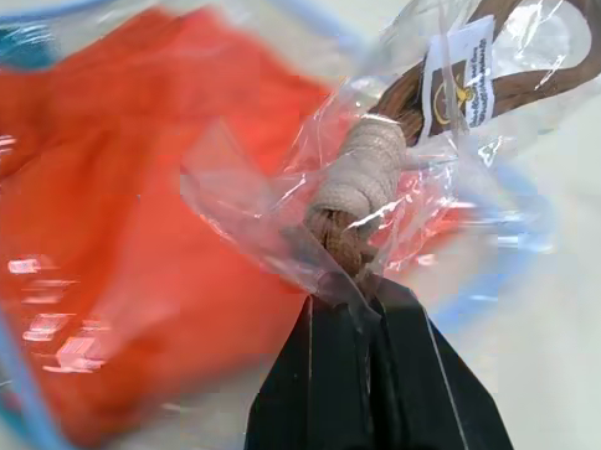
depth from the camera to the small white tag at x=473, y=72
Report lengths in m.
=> Around 0.103m.
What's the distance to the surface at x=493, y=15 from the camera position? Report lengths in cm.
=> Somewhere near 10.2cm.
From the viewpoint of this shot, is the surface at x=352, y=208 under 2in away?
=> no
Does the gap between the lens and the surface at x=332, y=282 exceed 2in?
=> yes
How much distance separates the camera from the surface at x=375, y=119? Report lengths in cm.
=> It's 10.6cm away.
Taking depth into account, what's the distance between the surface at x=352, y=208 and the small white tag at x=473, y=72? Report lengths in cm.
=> They're about 4.2cm apart.
